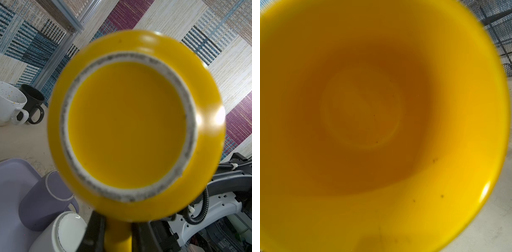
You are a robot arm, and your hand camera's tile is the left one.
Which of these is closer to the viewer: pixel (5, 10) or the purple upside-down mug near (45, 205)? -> the purple upside-down mug near (45, 205)
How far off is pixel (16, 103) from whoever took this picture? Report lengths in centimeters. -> 38.4 cm
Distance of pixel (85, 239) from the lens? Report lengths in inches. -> 2.4 in
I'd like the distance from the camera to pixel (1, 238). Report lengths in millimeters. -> 250 mm
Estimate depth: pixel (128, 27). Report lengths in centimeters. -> 65.3 cm
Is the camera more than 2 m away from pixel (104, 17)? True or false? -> false
